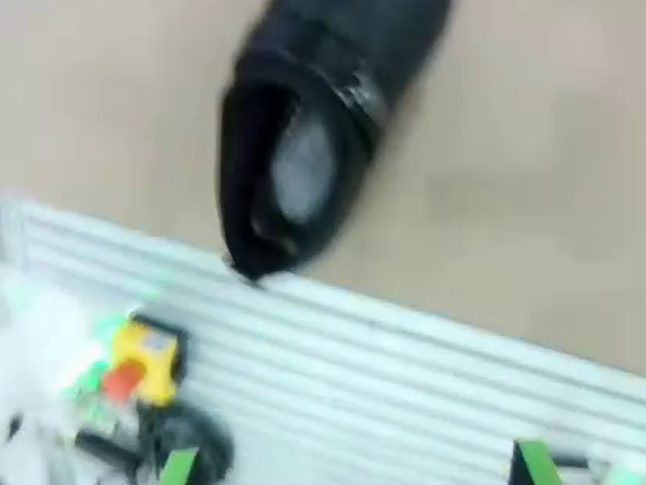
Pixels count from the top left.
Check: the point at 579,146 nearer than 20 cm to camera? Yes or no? no
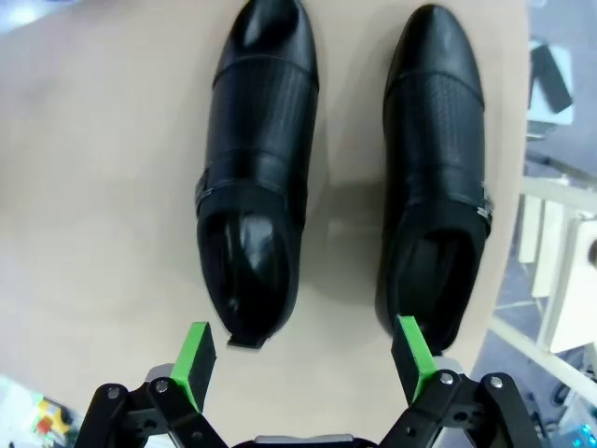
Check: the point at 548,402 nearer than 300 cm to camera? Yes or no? yes
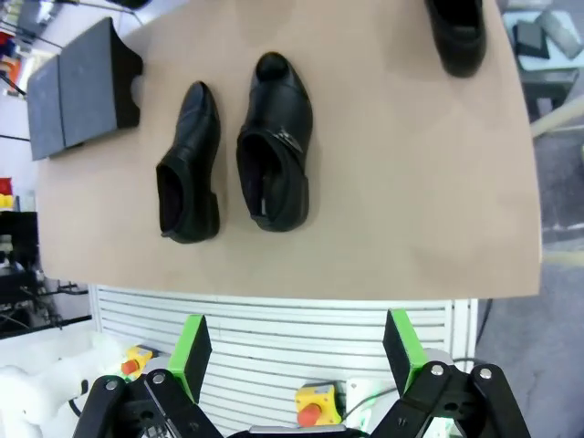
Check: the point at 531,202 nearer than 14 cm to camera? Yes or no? no
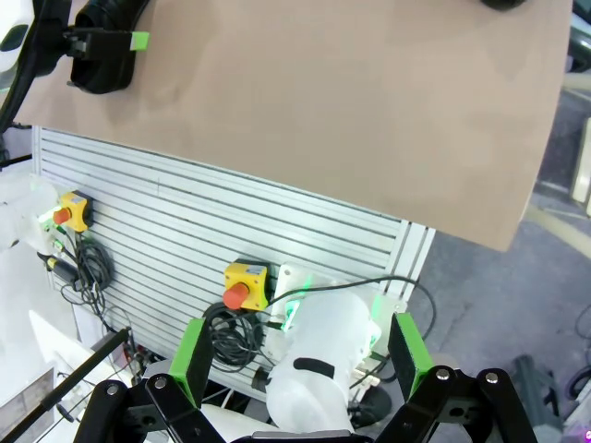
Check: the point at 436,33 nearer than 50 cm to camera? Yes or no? yes
